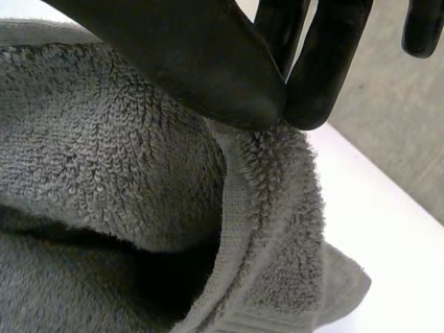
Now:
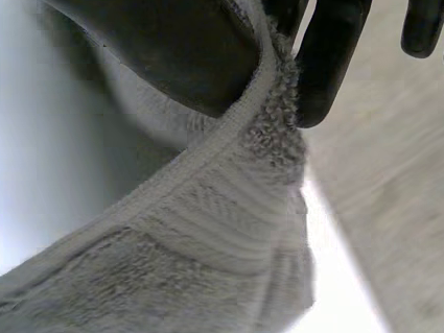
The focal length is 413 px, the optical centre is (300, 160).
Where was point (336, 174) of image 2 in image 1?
[399, 156]
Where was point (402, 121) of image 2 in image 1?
[443, 84]
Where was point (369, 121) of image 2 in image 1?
[411, 96]
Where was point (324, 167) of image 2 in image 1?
[385, 154]
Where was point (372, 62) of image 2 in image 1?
[393, 41]
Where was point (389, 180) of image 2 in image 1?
out of view
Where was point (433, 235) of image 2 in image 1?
out of view
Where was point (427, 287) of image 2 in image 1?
out of view
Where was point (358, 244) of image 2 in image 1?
out of view
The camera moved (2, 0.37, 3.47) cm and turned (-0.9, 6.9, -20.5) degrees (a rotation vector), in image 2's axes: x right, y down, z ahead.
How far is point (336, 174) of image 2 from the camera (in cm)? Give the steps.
In image 1: (399, 156)
Lens distortion: small
Corrected for the turn = (399, 156) rotated by (0.9, -6.9, 20.5) degrees = (345, 175)
Disparity in x = 345 − 336 = 9 px, too small to triangulate
Estimated depth ≈ 73.9 cm
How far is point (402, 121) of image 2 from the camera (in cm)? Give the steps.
In image 1: (443, 84)
Lens distortion: small
Corrected for the turn = (443, 84) rotated by (0.9, -6.9, 20.5) degrees = (408, 125)
Disparity in x = 408 − 402 = 6 px, too small to triangulate
Estimated depth ≈ 69.8 cm
